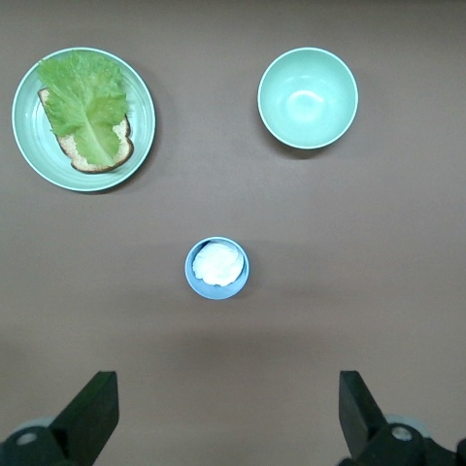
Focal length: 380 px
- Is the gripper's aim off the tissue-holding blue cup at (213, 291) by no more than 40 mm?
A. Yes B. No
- B
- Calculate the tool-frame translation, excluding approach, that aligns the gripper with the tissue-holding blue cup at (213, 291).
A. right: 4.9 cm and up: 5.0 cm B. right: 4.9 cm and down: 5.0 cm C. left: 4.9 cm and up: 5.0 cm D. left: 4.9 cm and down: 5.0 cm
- D
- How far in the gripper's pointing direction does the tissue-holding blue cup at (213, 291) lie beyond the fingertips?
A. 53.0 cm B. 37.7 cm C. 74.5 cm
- B
